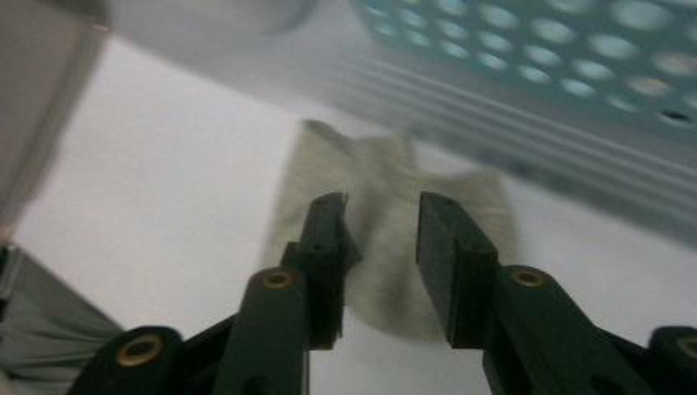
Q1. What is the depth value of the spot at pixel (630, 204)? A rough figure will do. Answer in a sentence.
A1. The scene depth at the spot at pixel (630, 204) is 0.13 meters.

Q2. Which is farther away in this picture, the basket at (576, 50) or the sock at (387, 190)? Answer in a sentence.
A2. As for the basket at (576, 50) and the sock at (387, 190), the farther away is the sock.

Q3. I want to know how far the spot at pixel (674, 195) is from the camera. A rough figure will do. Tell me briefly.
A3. The depth of the spot at pixel (674, 195) is 0.13 meters.

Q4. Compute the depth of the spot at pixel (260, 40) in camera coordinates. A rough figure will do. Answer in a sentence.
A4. The range from the camera to the spot at pixel (260, 40) is 0.19 meters.

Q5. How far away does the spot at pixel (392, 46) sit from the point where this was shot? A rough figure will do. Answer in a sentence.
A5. The estimated depth of the spot at pixel (392, 46) from the camera is 0.16 meters.

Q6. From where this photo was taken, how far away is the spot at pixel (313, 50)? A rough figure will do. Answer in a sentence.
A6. The camera sees the spot at pixel (313, 50) at a depth of 0.18 meters.

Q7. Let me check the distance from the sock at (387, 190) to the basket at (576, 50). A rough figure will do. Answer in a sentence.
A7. As the crow flies, the sock at (387, 190) to the basket at (576, 50) is 0.08 meters.

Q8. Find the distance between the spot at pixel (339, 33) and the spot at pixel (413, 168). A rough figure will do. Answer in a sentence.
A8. The spot at pixel (339, 33) and the spot at pixel (413, 168) are 0.08 meters apart.

